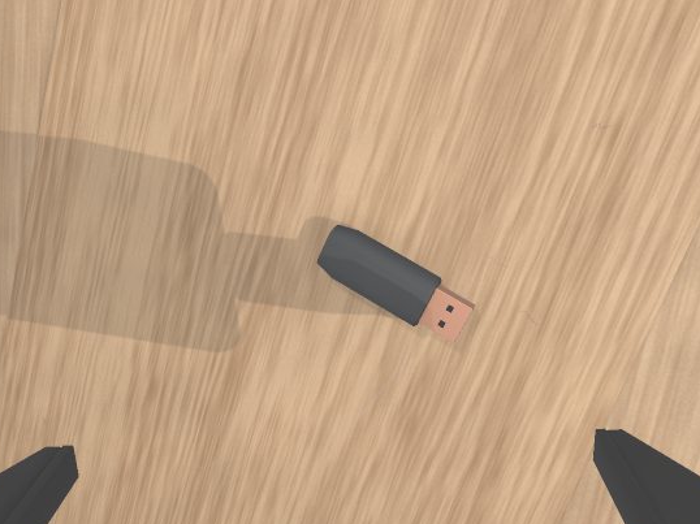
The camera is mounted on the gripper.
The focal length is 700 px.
Is the USB stick within a radius of 9.8 centimetres around the gripper fingertips? Return a boolean.
Answer:
true
Give the distance from the end effector fingertips to the spot at pixel (668, 390). Reply in plain English.
Answer:
Straight-line range from the fingertips to the spot at pixel (668, 390): 9.8 centimetres.
fingers -> the spot at pixel (202, 1): lateral, vertical, depth? Use a full sentence.
Answer:
Expressed in the hand's own frame, the displacement to the spot at pixel (202, 1) is 4.3 centimetres to the left, 9.3 centimetres up and 9.7 centimetres forward.
What's the remaining forward stroke to the spot at pixel (299, 415)? Use a full sentence.
Answer:
The remaining forward travel before the fingers are even with the spot at pixel (299, 415) is 7.3 centimetres.
L/R offset to the spot at pixel (299, 415) from the tips? Use a full sentence.
Answer:
In the left-right direction, the spot at pixel (299, 415) is displaced from the claw by 1.7 centimetres to the left.
